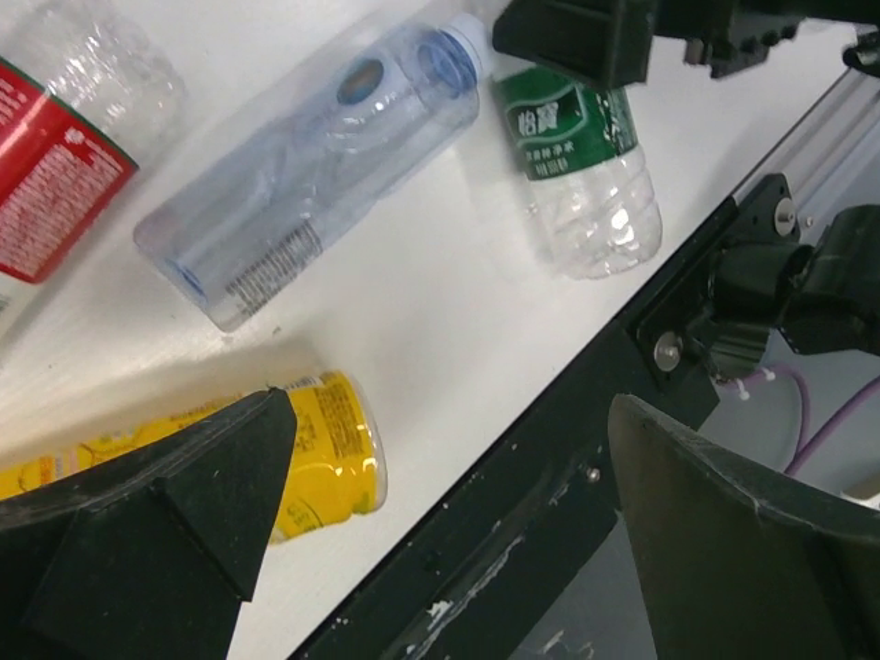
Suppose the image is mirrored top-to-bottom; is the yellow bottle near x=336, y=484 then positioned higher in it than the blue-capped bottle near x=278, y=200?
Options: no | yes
yes
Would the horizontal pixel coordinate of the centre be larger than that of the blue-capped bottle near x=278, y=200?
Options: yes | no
yes
